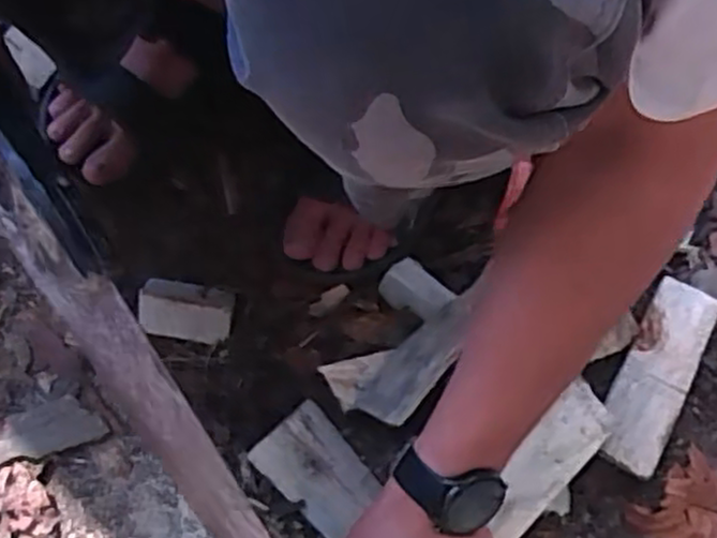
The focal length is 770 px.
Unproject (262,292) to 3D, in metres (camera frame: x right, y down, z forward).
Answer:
(-0.077, 0.018, 0.594)

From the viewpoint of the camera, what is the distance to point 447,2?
199 millimetres

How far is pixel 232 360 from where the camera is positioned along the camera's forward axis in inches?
22.43

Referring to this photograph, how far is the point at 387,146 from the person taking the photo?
23.6cm

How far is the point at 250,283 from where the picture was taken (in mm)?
596

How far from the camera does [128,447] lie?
0.53m

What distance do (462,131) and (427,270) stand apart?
1.243 feet

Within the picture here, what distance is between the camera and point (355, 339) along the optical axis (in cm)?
59.0

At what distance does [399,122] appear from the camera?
225 millimetres

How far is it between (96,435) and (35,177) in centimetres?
22.4

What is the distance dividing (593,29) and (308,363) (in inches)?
15.56

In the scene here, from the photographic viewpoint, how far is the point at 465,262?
620 millimetres

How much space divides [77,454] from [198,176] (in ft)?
0.78

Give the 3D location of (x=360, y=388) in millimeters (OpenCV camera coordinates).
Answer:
(-1, 86, 557)

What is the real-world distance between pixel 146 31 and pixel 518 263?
1.110 ft

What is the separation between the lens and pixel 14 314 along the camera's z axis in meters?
0.55

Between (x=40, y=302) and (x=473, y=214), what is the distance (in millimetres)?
345

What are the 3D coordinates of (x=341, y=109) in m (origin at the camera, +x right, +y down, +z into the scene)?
(-0.006, -0.046, 0.226)
